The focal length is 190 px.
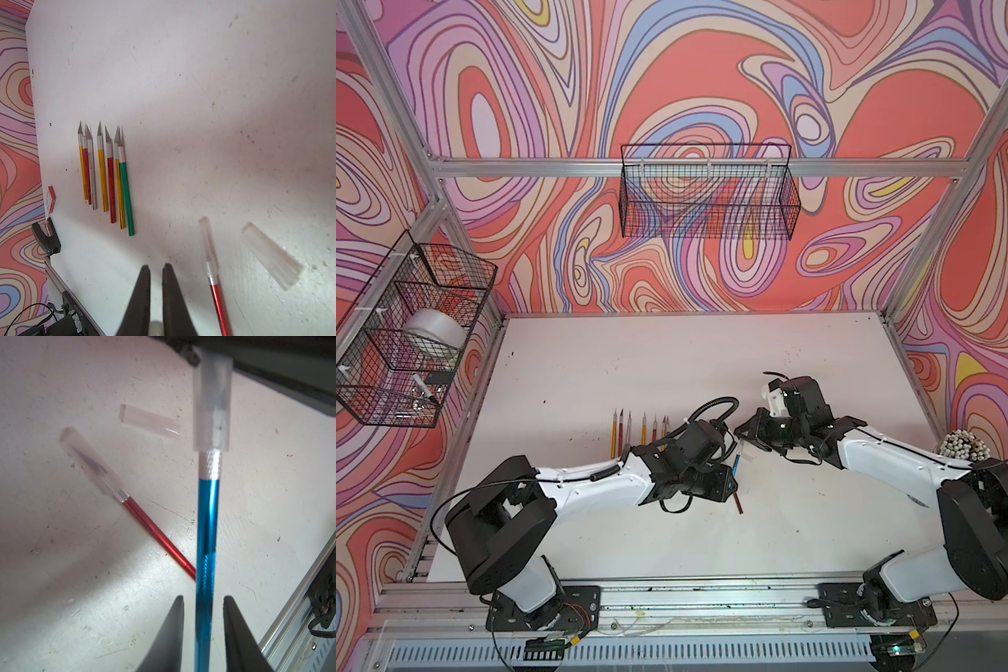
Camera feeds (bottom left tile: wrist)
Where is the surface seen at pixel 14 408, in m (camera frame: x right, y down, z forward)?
(-0.082, -0.050, 0.121)

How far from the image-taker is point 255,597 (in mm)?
193

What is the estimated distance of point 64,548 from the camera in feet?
0.428

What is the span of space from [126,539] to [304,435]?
254 mm

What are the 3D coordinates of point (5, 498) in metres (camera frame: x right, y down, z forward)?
(-0.085, -0.003, 0.120)

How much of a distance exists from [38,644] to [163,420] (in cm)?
15.6

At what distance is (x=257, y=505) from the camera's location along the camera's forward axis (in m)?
0.192

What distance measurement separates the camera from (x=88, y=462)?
133mm

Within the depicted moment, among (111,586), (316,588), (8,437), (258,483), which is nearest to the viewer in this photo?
(8,437)

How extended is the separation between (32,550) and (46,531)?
0.038 ft

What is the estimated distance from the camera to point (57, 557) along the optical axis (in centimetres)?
12.9

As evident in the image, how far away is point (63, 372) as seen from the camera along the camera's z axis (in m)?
0.128

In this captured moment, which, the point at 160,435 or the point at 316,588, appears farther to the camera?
the point at 316,588

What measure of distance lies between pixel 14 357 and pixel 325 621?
1.318 feet

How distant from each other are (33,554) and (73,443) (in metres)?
0.065

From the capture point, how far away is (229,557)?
0.178 m

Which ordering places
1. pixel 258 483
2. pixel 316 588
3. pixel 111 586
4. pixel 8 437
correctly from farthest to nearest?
pixel 316 588
pixel 258 483
pixel 111 586
pixel 8 437

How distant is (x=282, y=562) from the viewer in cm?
21.0

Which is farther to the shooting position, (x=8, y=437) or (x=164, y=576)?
(x=164, y=576)

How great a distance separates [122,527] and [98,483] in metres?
0.032

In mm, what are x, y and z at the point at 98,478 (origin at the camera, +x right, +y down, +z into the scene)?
(-44, -16, 135)

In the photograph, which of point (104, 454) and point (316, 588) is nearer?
point (104, 454)

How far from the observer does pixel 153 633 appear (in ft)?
0.496
